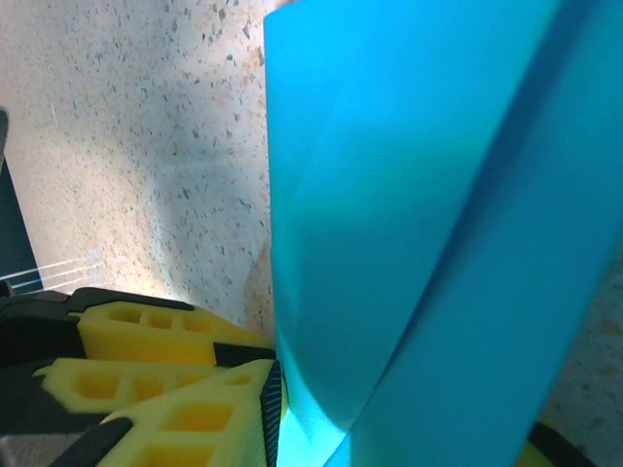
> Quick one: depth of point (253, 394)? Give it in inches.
About 2.8 in
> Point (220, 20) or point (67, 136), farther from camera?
Point (67, 136)
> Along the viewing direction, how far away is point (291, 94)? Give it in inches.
About 3.3 in
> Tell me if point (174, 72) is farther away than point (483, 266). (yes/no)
Yes
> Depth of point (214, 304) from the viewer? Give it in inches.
About 6.2 in
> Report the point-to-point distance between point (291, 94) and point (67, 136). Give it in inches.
About 9.4 in
